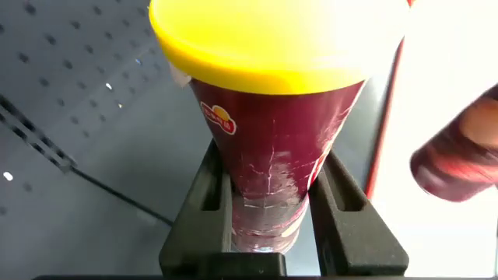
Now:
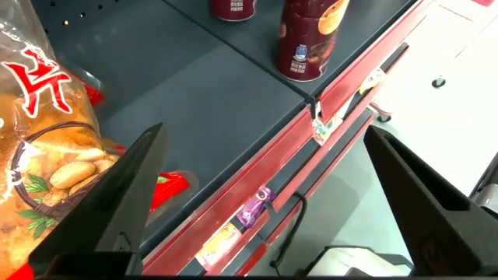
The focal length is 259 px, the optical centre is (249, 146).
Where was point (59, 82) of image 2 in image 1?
out of view
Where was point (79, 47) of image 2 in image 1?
out of view
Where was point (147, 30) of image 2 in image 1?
[65, 244]
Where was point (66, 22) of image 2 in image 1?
out of view
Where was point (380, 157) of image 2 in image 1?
on the gripper
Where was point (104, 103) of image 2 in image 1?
out of view
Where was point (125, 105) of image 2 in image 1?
out of view
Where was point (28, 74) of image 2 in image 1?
out of view
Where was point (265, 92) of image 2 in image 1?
out of view
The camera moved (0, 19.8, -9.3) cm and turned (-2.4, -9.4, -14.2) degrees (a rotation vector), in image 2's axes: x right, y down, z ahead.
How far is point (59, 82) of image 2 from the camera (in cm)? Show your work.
Same point in image 1: out of view, so can't triangulate
Depth by eye: about 19.3 cm
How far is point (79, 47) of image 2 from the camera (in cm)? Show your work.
Same point in image 1: out of view, so can't triangulate
Depth by eye: about 32.9 cm
